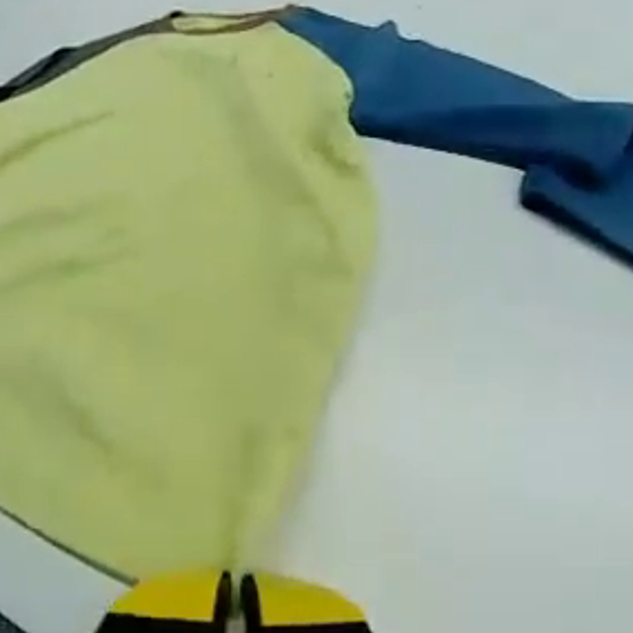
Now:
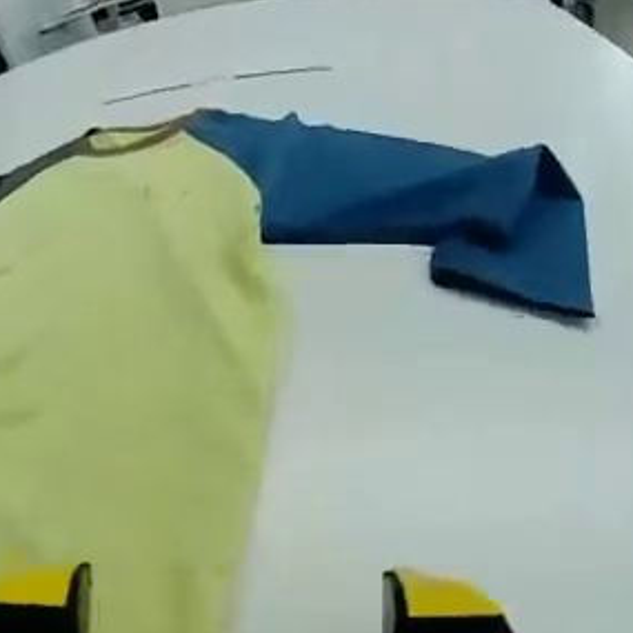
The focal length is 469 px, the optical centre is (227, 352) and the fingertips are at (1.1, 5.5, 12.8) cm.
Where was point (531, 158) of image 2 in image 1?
[631, 114]
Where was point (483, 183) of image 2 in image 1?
[580, 123]
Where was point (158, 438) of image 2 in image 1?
[229, 305]
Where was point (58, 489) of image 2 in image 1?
[112, 349]
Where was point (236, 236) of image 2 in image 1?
[325, 119]
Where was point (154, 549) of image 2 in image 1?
[215, 416]
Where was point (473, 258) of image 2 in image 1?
[564, 190]
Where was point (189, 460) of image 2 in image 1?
[262, 331]
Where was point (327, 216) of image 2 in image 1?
[420, 120]
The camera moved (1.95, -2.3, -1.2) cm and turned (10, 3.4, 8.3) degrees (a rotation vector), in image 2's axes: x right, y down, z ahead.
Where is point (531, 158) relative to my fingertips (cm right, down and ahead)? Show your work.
Match in image 1: (631, 114)
Lens distortion: too large to triangulate
Estimated depth ≈ 22.1 cm
Right of the camera ≈ 18.3 cm
Down from the camera ≈ -11.7 cm
From the fingertips = (right, down, depth) - fingertips = (18.3, -11.7, 22.1) - (1.1, 5.5, 12.8) = (17.2, -17.2, 9.3) cm
Would closing now pinch that exact spot? no
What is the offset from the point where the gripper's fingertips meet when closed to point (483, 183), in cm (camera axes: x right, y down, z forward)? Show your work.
Match in image 1: (580, 123)
Lens distortion: too large to triangulate
Estimated depth ≈ 22.8 cm
Right of the camera ≈ 14.7 cm
Down from the camera ≈ -9.8 cm
From the fingertips = (right, down, depth) - fingertips = (14.7, -9.8, 22.8) - (1.1, 5.5, 12.8) = (13.6, -15.3, 10.0) cm
Would closing now pinch that exact spot? no
